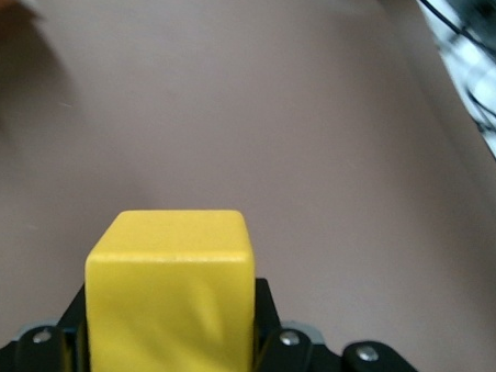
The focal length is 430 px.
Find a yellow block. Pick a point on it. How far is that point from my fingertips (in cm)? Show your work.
Where the fingertips would meet: at (179, 301), depth ≈ 16.4 cm
Yellow block: at (169, 273), depth ≈ 12.9 cm
Forward = object depth - fingertip depth = 12.9 - 16.4 = -3.5 cm
Right of the fingertips ≈ -0.1 cm
Down from the fingertips ≈ -2.1 cm
Total distance = √(forward² + right² + down²) = √((-3.5)² + (-0.1)² + (-2.1)²) = 4.1 cm
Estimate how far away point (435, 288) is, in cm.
53.4
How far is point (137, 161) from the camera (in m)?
0.492
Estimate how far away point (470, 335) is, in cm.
54.1
